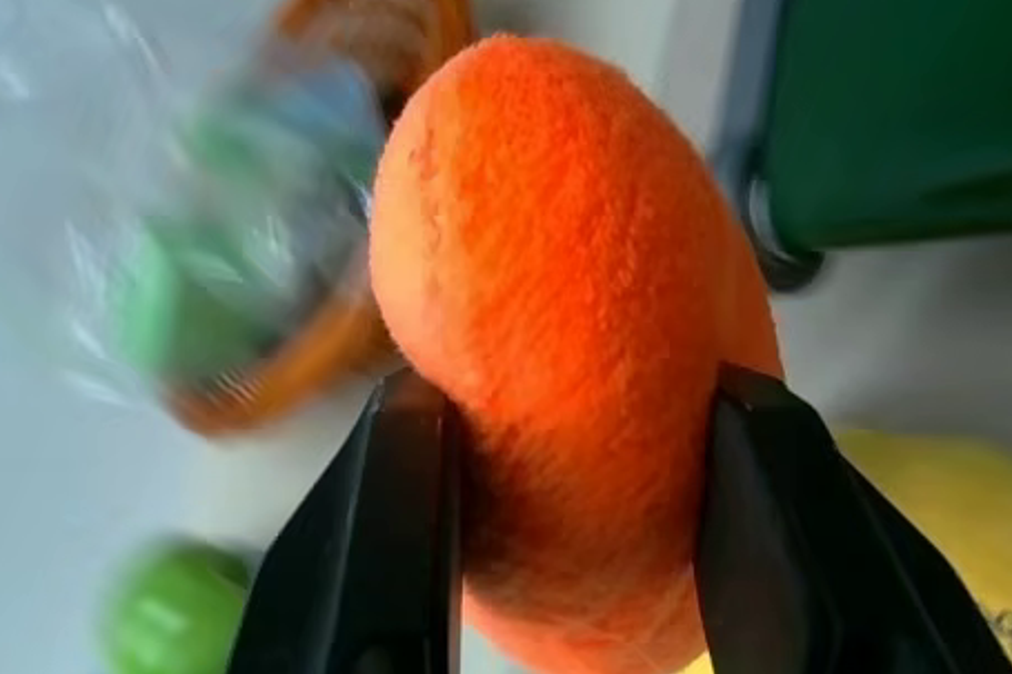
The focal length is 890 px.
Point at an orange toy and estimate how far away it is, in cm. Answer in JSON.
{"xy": [568, 279], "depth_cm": 8.1}
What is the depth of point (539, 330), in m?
0.081
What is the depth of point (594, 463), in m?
0.083
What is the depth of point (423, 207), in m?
0.085
